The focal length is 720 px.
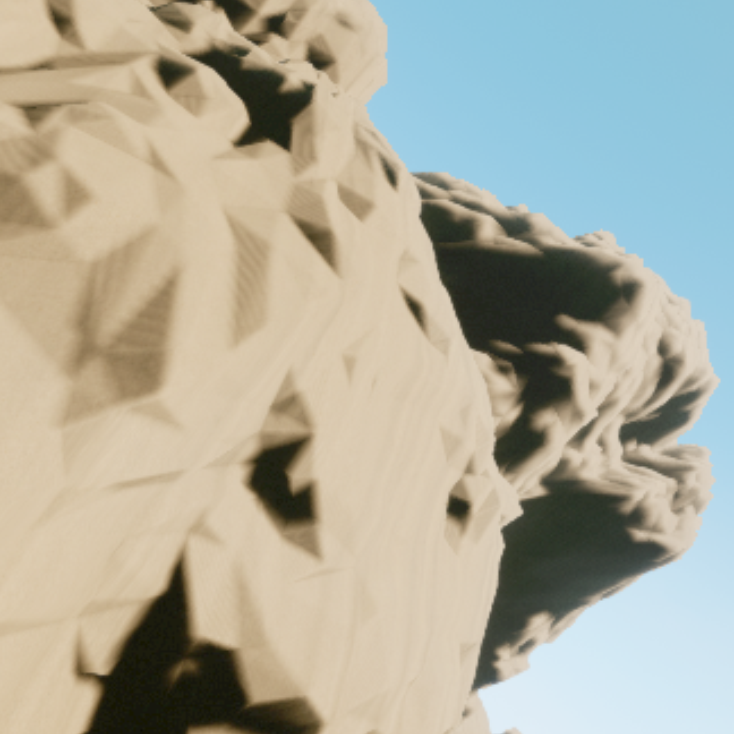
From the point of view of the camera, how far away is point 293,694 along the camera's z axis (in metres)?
9.17

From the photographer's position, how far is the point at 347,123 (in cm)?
1501

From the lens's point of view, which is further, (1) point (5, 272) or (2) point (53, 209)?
(2) point (53, 209)

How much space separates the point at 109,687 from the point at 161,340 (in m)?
4.42

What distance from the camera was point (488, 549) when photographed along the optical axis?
621 inches

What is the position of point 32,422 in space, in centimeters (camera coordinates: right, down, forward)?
(-289, 49, 610)

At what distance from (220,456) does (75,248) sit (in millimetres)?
3061

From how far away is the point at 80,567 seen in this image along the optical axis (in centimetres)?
709

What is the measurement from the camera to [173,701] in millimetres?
8638

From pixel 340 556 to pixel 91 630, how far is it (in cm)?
391

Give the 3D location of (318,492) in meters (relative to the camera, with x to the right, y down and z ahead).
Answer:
(-0.70, 1.80, 10.14)

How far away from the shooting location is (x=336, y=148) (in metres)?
13.5

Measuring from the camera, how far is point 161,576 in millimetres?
8457

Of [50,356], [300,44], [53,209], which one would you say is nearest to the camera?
[50,356]

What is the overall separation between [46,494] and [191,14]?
1268cm

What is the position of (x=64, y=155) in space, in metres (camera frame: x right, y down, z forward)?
(-3.47, -2.39, 8.29)

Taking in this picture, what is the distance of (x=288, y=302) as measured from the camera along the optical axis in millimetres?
9012

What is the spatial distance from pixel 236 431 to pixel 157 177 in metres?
3.41

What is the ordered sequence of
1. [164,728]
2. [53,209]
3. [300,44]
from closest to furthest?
[53,209] → [164,728] → [300,44]

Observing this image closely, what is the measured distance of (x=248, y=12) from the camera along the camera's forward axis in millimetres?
19731

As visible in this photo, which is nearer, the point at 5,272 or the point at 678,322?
the point at 5,272

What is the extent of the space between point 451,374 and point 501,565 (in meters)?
27.5

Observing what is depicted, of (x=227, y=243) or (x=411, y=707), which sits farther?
(x=411, y=707)
